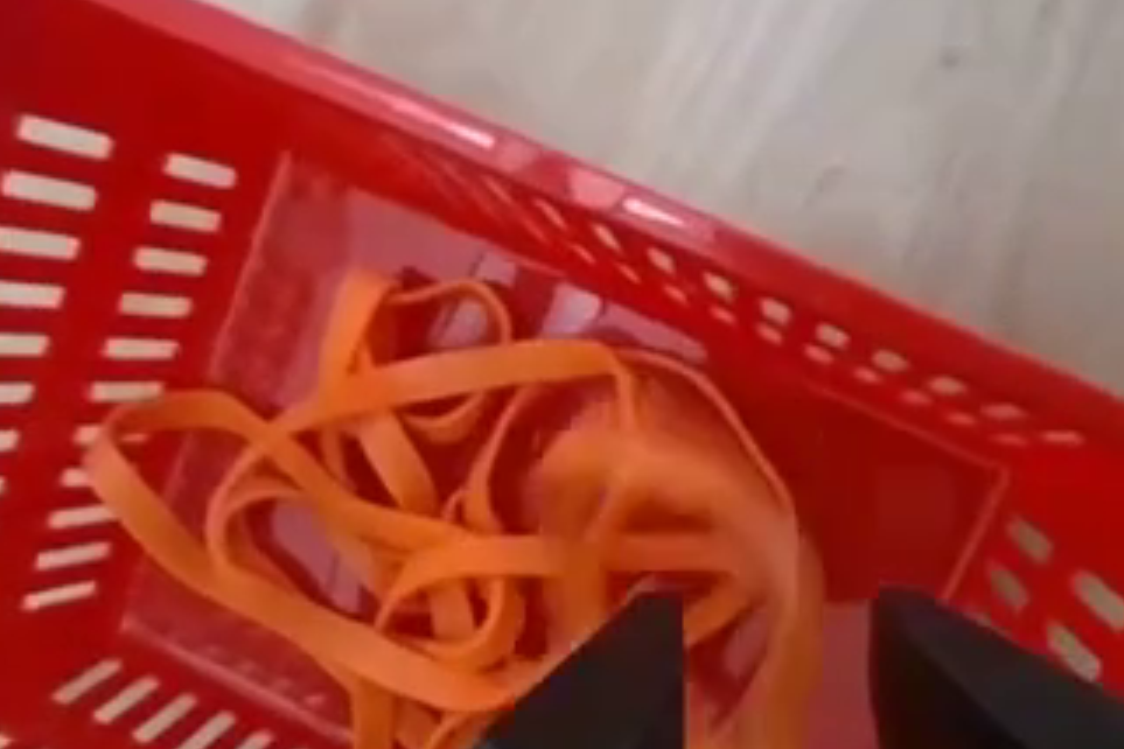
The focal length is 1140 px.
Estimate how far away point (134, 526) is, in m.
0.166
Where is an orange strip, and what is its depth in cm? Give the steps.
Position in the image: (660, 498)
Edges: (90, 457), (816, 654)
Apparent size = sqrt((816 - 90)**2 + (654 - 457)**2) = 752 px
Real size ~ 11.0 cm
Depth = focal length * real size / apparent size = 1140 * 11.0 / 752 = 16.7 cm
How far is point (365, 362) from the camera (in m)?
0.170
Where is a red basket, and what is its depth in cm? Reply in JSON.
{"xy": [12, 722], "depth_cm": 16.5}
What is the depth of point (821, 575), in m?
0.172
